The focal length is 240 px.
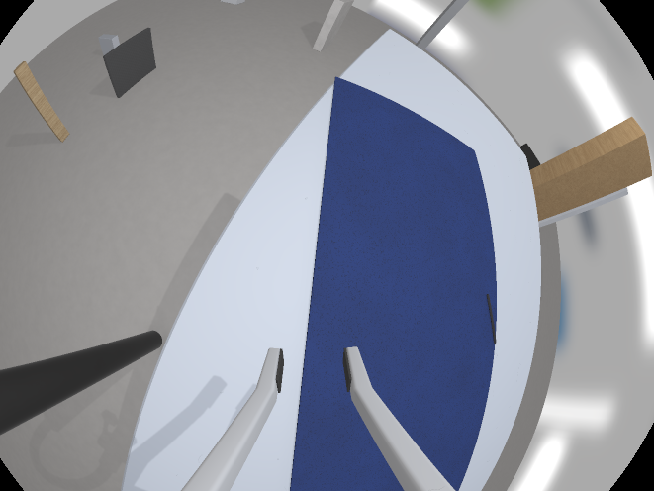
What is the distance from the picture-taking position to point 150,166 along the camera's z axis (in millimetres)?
970

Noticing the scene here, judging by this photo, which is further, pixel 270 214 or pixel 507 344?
pixel 507 344

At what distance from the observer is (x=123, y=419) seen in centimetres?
60.8

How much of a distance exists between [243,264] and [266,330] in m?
0.049

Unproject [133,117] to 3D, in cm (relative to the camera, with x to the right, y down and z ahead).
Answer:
(-120.9, -82.6, 96.6)

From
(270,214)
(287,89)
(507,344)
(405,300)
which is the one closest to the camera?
(270,214)

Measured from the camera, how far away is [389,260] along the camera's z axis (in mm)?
202

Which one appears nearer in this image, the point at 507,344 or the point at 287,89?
the point at 507,344

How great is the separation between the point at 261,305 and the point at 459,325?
0.207 meters

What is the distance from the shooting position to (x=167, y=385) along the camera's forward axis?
116 millimetres

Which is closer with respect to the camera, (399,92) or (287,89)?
(399,92)

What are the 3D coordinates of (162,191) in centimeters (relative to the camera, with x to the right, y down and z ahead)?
(-83.4, -28.2, 97.5)

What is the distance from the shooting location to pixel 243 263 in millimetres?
158

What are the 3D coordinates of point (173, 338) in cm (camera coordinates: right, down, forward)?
(-10.4, 6.3, 12.7)

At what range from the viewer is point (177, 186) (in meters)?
1.010

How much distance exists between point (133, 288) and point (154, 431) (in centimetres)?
106.3

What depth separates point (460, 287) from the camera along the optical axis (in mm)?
232

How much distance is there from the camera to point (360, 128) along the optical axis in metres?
0.232

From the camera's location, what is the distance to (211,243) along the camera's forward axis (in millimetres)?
1020

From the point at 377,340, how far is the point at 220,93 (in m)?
1.682

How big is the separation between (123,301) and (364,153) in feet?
3.908

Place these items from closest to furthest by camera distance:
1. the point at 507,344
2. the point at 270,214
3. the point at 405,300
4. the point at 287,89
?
the point at 270,214, the point at 405,300, the point at 507,344, the point at 287,89

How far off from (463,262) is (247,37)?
7.972 feet
